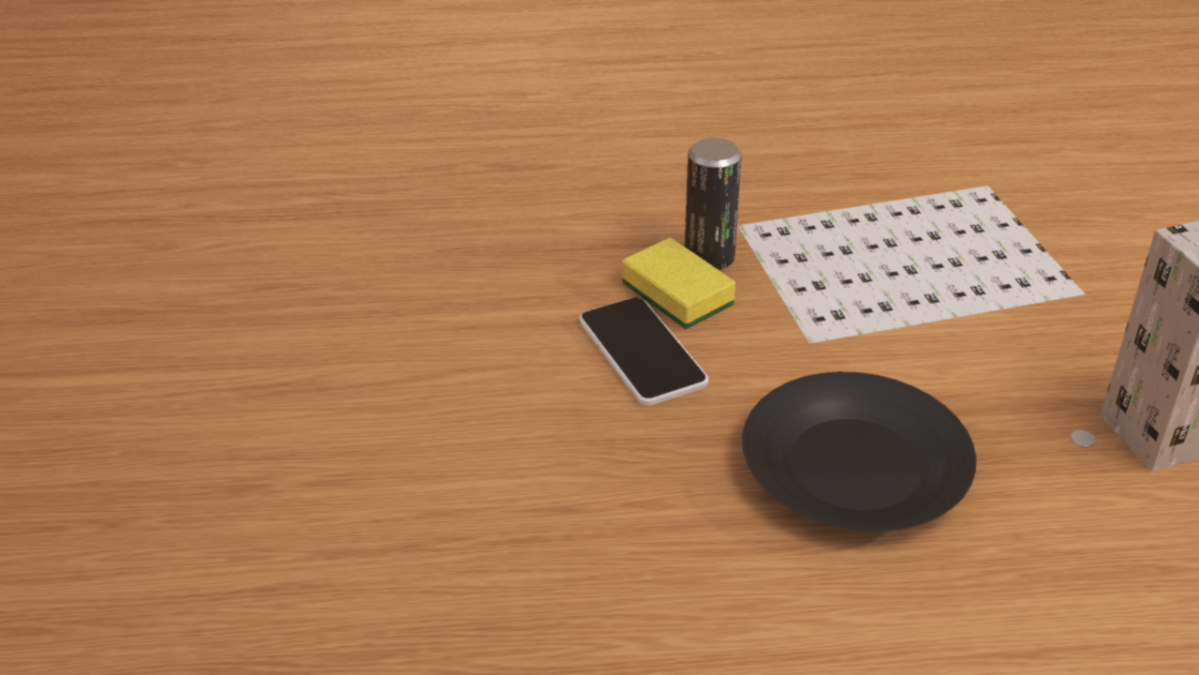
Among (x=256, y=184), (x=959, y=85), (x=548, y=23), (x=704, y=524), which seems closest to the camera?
(x=704, y=524)

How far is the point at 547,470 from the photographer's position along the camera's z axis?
1.190 meters

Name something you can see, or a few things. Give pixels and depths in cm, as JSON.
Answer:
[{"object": "can", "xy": [713, 201], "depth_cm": 135.5}, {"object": "coin", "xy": [1083, 439], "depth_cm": 121.1}]

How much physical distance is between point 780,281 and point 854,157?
26.5cm

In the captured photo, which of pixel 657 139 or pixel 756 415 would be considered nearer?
pixel 756 415

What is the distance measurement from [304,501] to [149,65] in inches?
33.92

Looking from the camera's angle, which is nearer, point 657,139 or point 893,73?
point 657,139

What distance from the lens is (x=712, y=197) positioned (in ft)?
4.438

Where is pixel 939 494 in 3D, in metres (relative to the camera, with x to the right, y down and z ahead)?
(0.285, 0.131, 1.143)

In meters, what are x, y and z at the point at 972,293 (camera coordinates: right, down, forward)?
(0.377, -0.044, 1.382)

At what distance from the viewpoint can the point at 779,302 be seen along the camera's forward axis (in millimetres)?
1374

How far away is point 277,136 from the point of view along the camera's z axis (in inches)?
64.52

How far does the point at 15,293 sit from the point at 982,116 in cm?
111.6

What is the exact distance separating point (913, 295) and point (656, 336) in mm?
272

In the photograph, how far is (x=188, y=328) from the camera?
1350mm

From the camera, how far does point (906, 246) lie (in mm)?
1448

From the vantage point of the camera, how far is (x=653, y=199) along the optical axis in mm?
1524

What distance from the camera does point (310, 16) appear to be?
1891mm
